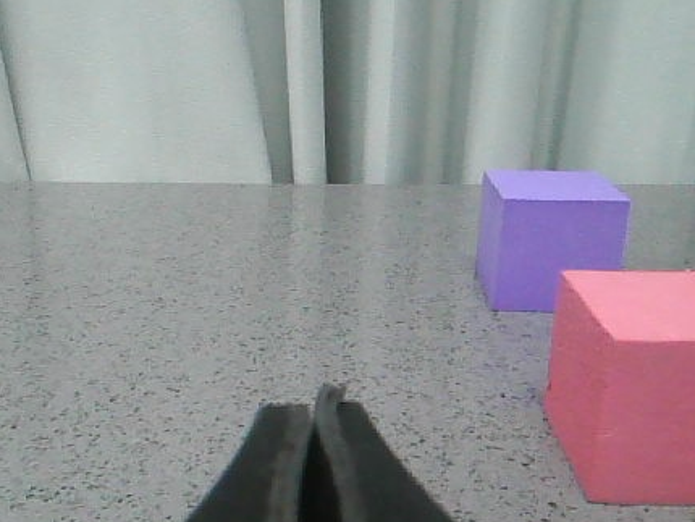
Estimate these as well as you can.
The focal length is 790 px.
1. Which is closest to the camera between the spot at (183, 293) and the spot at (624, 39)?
The spot at (183, 293).
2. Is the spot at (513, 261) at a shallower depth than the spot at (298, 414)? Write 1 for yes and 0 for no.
0
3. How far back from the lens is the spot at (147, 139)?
63.5 centimetres.
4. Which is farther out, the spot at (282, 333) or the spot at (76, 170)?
The spot at (76, 170).
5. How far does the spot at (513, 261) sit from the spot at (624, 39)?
32.0 centimetres.
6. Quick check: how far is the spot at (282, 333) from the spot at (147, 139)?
31.8 centimetres.
